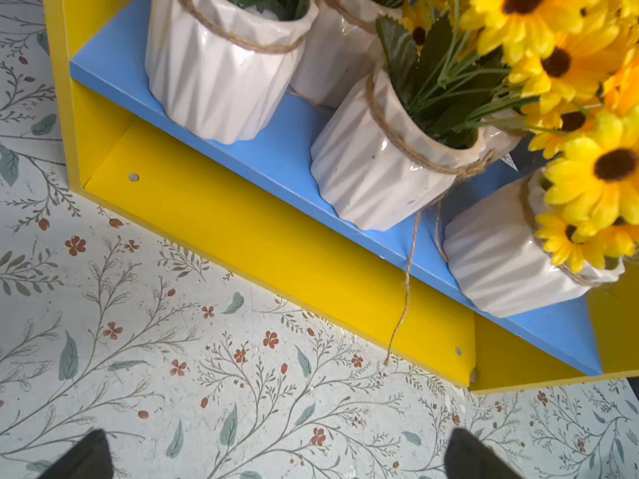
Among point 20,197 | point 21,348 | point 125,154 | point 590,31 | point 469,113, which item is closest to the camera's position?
point 590,31

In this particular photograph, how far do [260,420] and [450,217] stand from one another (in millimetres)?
238

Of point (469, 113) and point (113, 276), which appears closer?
point (469, 113)

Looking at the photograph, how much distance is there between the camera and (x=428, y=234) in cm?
29.9

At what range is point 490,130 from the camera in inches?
9.49

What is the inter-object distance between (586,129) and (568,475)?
19.34 inches

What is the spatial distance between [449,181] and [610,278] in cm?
12.6

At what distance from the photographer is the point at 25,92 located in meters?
0.31

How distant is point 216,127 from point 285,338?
0.21 metres

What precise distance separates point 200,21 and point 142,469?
28.3 cm

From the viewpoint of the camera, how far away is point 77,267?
0.886ft

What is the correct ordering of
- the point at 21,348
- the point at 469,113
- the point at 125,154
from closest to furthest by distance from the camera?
the point at 469,113
the point at 21,348
the point at 125,154

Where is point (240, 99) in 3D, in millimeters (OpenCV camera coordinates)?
(-46, -76, 197)

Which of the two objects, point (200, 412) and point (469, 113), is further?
point (200, 412)

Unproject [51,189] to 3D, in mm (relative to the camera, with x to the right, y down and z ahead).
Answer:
(-243, -42, 284)

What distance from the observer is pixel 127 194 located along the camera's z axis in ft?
1.01

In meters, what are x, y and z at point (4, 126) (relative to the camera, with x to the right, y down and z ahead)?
(-0.289, -0.097, 0.284)

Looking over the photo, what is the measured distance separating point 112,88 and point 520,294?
30.9 centimetres

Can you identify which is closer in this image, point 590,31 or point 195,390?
point 590,31

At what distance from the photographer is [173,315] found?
0.30 metres

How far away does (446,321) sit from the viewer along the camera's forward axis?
18.31 inches

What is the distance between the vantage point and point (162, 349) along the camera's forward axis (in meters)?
0.28

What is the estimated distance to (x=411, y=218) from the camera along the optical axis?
0.29m
